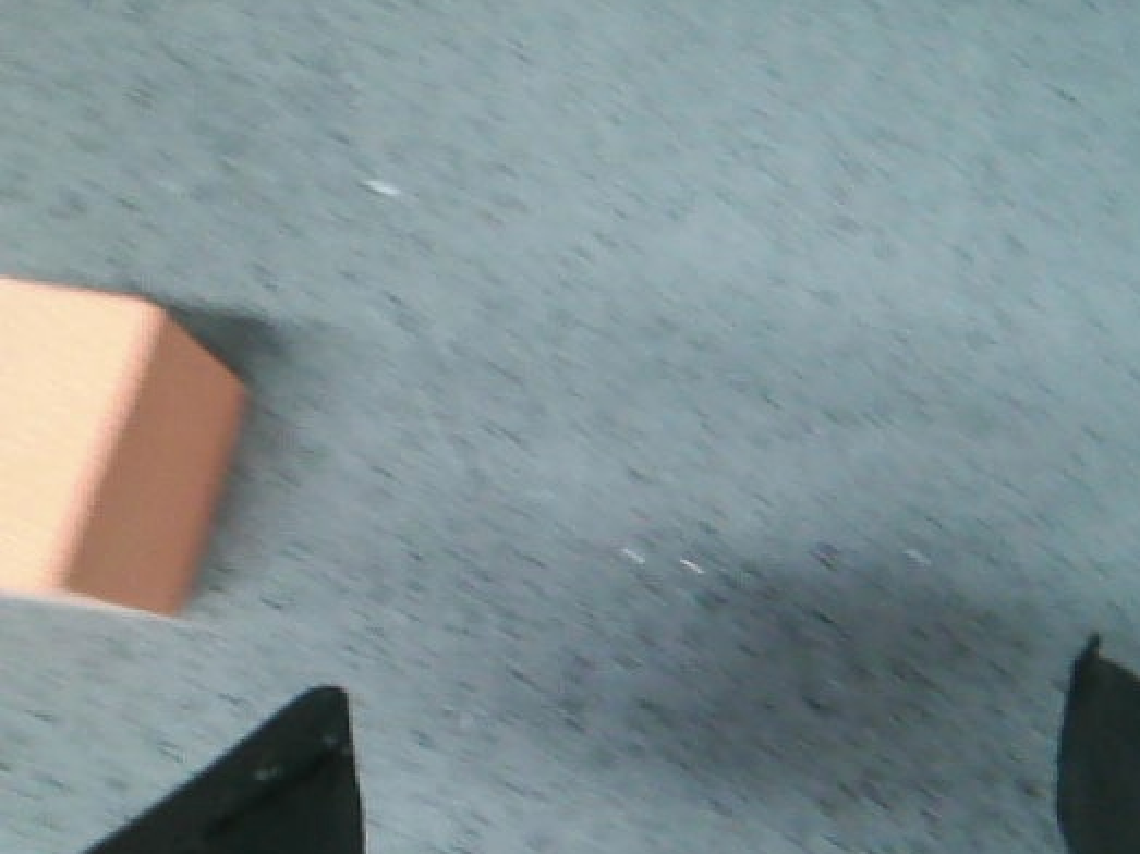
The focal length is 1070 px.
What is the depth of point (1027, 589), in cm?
28.5
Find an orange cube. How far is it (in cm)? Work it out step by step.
Location: (101, 471)
Edges: (87, 598), (130, 294)
Apparent span = √((130 - 87)² + (598 - 294)²) = 307 px
Actual span ≈ 6.0 cm
Depth = focal length · actual span / apparent span = 1070 · 6.0 / 307 = 20.9 cm
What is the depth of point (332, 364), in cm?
27.6
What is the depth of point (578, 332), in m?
0.286
